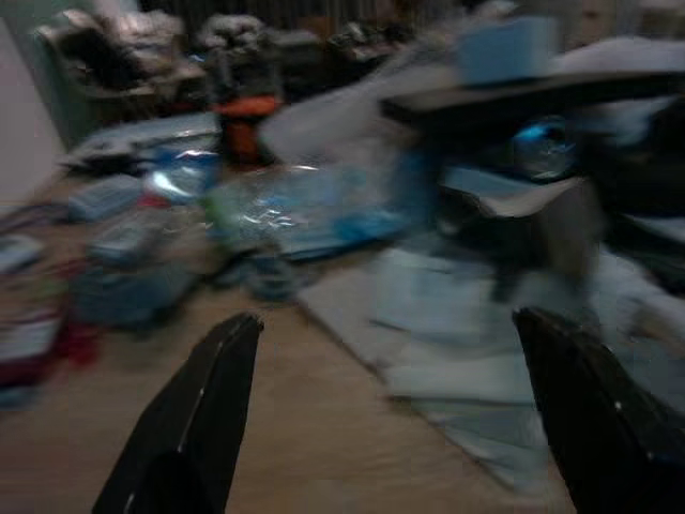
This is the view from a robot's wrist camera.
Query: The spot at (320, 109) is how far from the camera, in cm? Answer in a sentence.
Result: By my estimate, the spot at (320, 109) is 41.4 cm from the camera.
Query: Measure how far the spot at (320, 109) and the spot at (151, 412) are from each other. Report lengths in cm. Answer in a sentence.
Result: The spot at (151, 412) lies at a distance from the spot at (320, 109) of about 38.0 cm.
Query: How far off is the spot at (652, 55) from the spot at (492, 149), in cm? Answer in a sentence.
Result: The 3D distance between the spot at (492, 149) and the spot at (652, 55) comes to 20.1 cm.
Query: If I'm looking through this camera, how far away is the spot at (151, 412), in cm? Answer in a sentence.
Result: Looking through the camera, the spot at (151, 412) is about 7.1 cm away.
